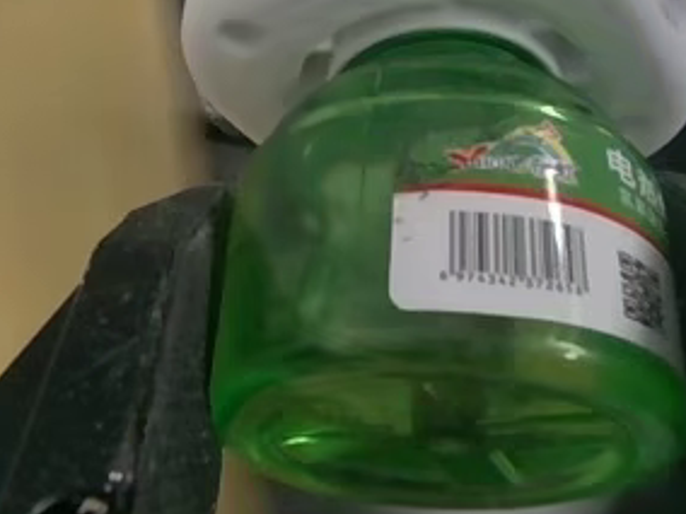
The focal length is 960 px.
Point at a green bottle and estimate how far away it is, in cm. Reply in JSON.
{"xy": [448, 305], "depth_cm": 6.8}
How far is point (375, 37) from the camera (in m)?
0.10
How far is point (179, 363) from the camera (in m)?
0.07
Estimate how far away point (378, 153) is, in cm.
8.2
